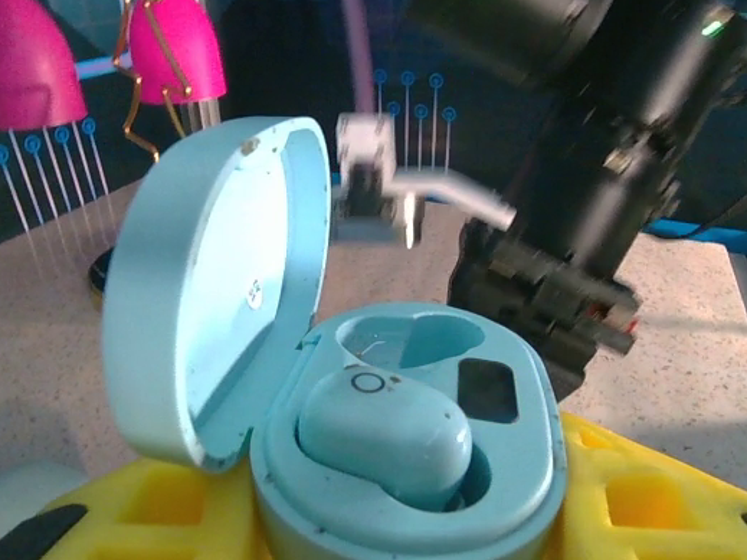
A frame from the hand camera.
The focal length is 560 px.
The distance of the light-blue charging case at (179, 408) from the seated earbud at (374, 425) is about 2.2cm.
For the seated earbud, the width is 1.3cm.
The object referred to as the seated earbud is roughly 2.2cm long.
